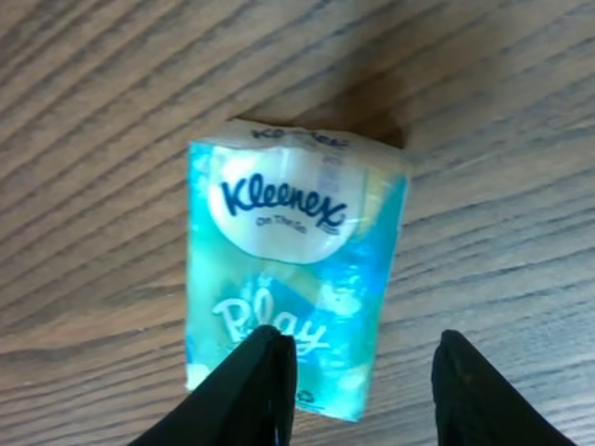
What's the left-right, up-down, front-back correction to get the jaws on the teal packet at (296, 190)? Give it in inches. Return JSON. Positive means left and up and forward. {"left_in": 0.5, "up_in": 0.9, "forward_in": 1.0}
